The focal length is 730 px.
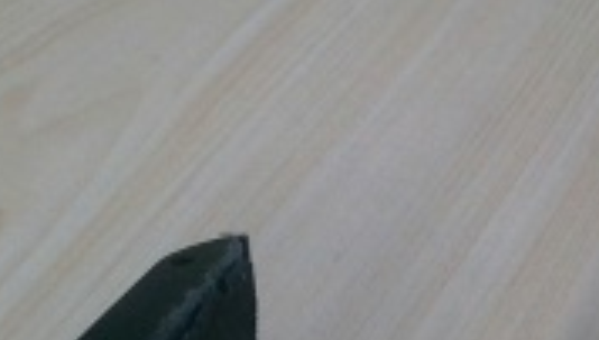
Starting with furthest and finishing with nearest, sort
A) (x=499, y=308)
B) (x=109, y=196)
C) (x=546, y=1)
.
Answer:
(x=546, y=1) → (x=109, y=196) → (x=499, y=308)

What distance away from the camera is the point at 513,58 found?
18.8 cm

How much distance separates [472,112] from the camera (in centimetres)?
17.8

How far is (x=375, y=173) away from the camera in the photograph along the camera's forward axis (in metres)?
0.168

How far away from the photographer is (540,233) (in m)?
0.155

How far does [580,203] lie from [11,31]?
14.7 centimetres

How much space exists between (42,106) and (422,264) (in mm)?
98

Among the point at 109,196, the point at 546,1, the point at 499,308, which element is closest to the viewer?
the point at 499,308

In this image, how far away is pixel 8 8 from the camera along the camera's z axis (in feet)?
0.688

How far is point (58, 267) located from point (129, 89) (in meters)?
0.050

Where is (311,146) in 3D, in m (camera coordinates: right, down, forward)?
(0.004, -0.005, 0.175)

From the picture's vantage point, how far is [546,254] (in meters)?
0.152

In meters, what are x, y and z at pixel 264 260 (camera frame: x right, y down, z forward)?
(-0.007, 0.019, 0.157)

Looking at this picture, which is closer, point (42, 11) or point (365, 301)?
point (365, 301)

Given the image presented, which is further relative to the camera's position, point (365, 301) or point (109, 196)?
point (109, 196)

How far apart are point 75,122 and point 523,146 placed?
10.5cm

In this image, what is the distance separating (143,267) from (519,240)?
8.0 cm

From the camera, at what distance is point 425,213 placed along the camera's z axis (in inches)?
6.32

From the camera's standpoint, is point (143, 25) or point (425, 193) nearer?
point (425, 193)

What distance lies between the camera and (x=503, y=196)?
0.530ft

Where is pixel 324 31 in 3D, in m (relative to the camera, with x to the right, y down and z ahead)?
(0.008, -0.036, 0.198)

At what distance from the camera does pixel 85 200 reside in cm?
17.0

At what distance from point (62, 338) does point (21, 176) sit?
0.139ft
